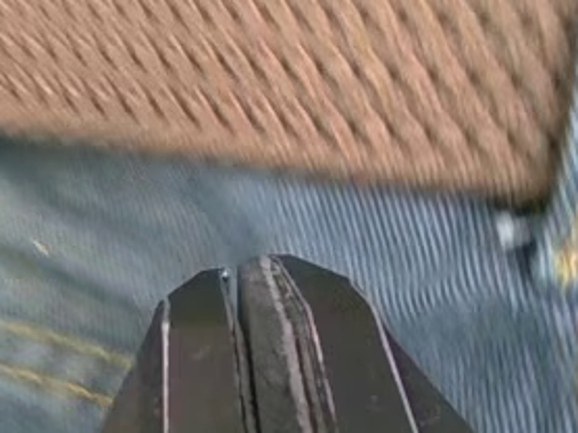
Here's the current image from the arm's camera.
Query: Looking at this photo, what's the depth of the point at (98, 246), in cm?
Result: 10.7 centimeters
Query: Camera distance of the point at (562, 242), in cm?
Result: 9.1 centimeters
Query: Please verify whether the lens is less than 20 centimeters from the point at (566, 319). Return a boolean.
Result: true
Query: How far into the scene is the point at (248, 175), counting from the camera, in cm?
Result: 10.4 centimeters
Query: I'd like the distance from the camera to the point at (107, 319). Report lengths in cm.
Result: 10.8 centimeters
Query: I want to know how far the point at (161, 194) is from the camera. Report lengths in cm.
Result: 10.6 centimeters
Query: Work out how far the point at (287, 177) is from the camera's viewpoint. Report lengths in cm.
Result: 10.3 centimeters
